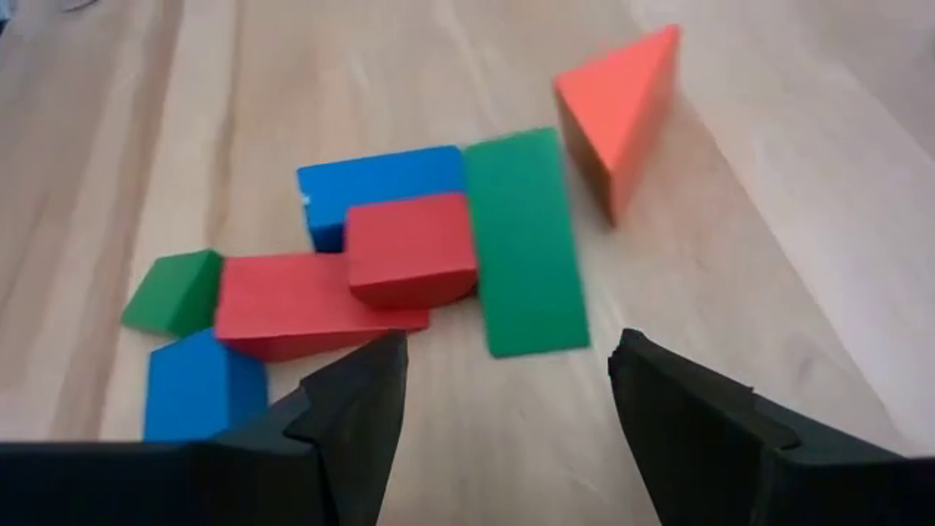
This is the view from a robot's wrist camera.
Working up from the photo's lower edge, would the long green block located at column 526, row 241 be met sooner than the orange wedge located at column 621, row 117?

yes

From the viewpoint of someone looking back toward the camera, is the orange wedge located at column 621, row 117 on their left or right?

left

